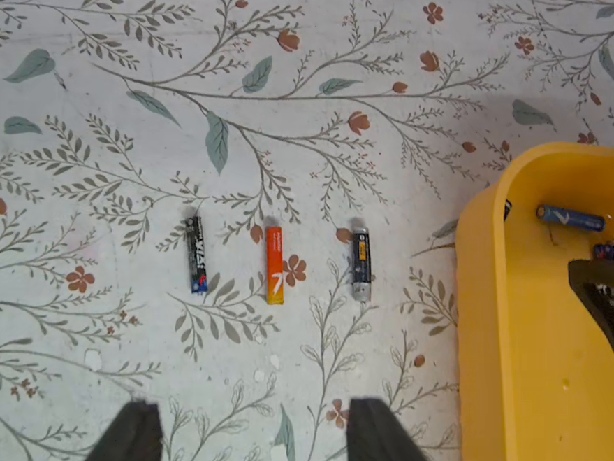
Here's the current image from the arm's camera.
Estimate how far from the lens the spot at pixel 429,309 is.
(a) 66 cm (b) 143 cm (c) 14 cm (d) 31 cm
d
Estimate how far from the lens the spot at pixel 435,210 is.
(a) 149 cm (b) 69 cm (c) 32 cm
c
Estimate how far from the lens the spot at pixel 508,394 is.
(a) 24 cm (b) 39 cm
a
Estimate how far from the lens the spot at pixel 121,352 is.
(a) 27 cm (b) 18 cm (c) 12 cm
a
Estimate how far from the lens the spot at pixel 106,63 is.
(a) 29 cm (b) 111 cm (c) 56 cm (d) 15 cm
a
